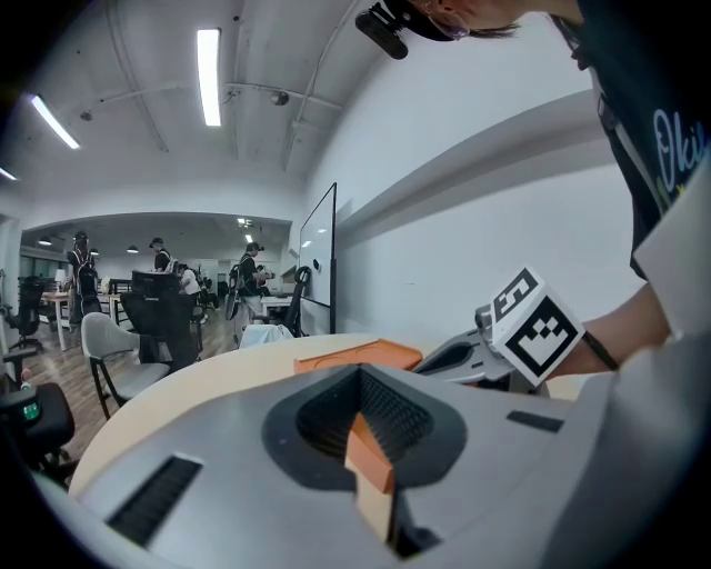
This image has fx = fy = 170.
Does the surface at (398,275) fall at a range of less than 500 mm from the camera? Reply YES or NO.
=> NO
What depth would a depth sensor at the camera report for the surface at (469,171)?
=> 556 mm
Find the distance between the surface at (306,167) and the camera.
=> 2603 mm
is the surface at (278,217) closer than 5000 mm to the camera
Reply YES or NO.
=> YES
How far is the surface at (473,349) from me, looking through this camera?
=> 159 mm
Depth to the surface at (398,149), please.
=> 719 mm
